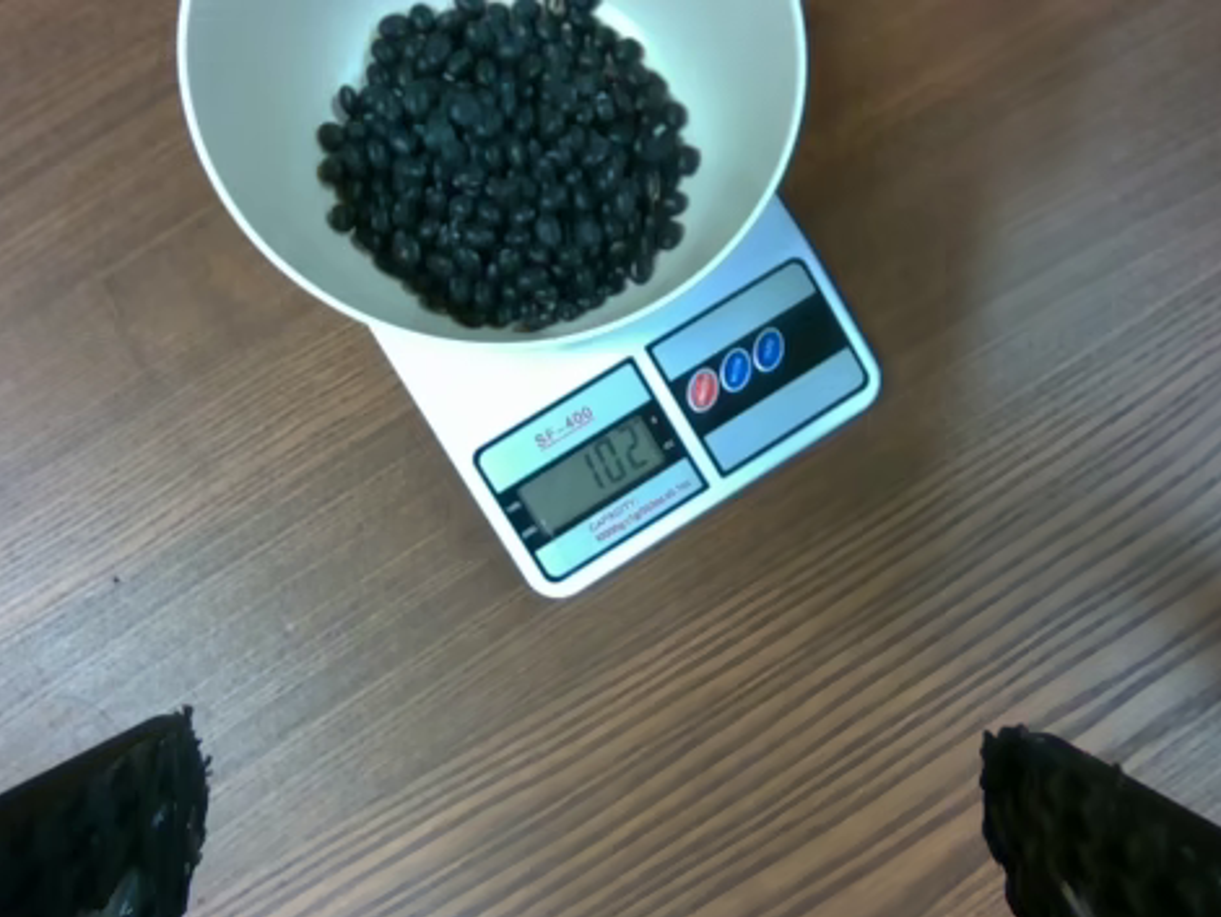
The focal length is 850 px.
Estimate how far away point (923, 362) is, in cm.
33.6
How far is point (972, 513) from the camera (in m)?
0.33
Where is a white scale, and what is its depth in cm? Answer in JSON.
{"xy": [609, 437], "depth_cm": 30.4}
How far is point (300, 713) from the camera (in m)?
0.31
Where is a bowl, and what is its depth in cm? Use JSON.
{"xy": [268, 50], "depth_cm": 25.2}
